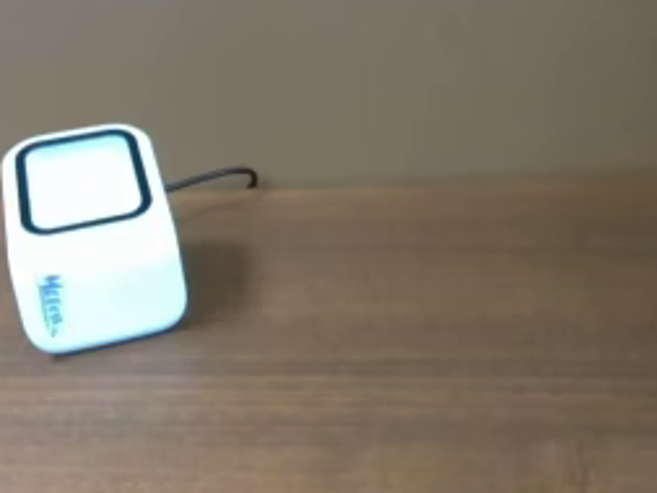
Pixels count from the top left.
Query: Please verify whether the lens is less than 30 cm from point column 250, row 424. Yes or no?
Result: no
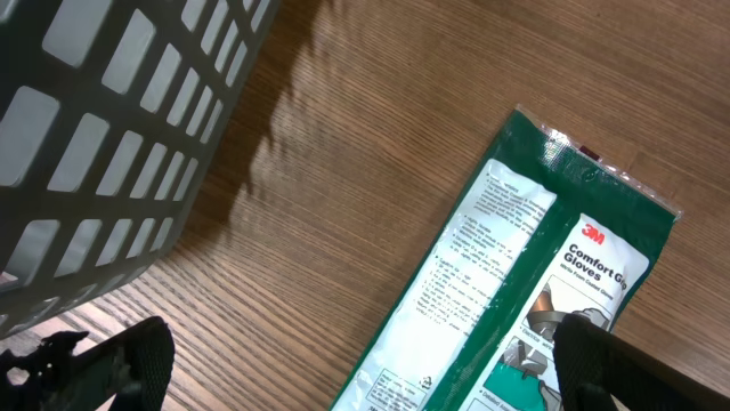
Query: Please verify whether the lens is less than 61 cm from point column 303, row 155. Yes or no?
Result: yes
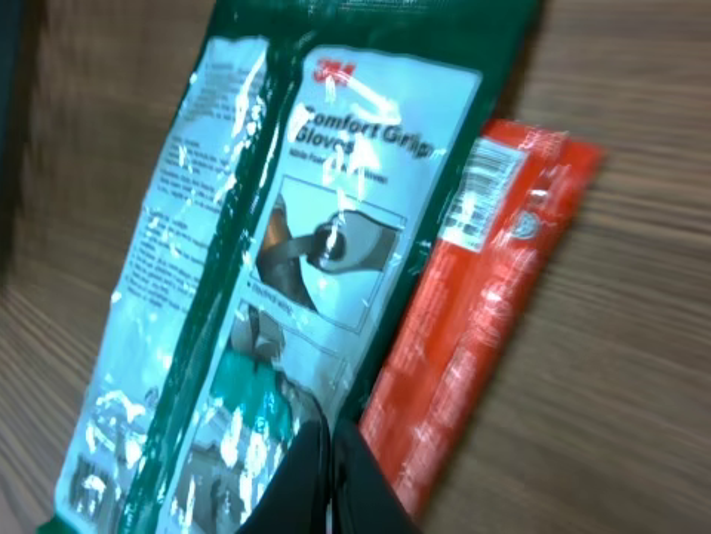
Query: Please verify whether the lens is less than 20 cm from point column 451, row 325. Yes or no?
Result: yes
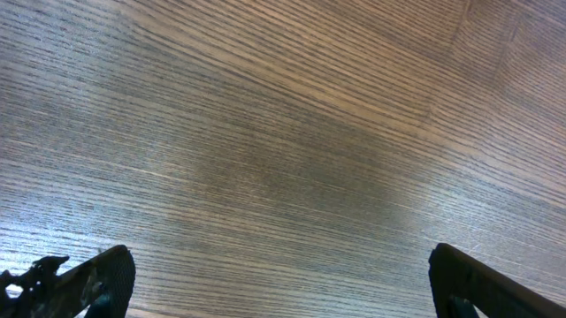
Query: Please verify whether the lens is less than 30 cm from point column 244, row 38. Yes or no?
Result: yes
